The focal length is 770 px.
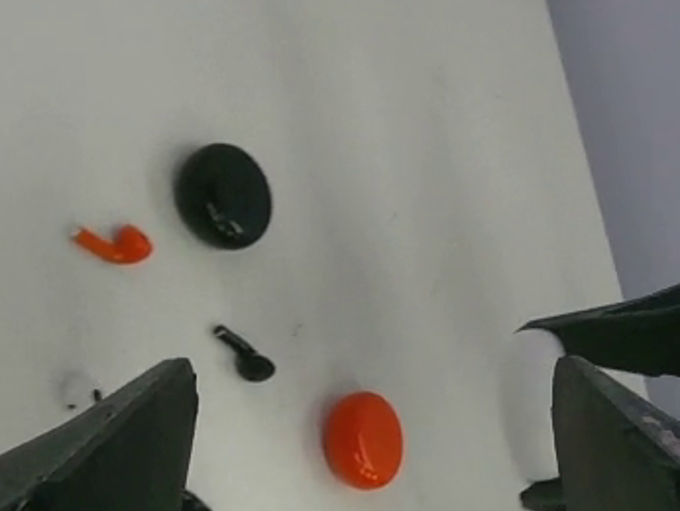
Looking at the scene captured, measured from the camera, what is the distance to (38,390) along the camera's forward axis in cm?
27.2

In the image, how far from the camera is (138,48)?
347 millimetres

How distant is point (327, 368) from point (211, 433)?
0.278 ft

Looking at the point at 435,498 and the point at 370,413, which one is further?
the point at 435,498

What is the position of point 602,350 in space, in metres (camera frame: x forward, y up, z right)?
(0.256, -0.032, 0.089)

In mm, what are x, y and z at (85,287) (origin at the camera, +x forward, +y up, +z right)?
(297, -12, -97)

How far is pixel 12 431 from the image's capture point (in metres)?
0.262

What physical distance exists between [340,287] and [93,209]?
0.500 feet

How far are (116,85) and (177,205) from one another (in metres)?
0.056

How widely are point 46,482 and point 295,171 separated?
1.090ft

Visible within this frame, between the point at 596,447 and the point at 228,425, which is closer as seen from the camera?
the point at 596,447

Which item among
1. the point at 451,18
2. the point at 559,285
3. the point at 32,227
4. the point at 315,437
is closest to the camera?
the point at 32,227

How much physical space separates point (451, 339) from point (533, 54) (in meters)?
0.367

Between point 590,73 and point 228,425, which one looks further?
point 590,73

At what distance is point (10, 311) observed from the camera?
0.890 ft

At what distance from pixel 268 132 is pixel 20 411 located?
0.638 ft

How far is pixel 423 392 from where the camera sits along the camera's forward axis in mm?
459

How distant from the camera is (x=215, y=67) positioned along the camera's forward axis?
38.2 cm

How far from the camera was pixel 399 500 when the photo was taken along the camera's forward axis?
0.416 metres

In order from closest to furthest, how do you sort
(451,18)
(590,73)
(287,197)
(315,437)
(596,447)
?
(596,447), (315,437), (287,197), (451,18), (590,73)

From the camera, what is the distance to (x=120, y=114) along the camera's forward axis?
1.080ft

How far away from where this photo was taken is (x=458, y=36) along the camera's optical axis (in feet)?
2.015

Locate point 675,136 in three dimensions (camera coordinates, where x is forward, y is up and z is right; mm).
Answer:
(800, 127, 358)
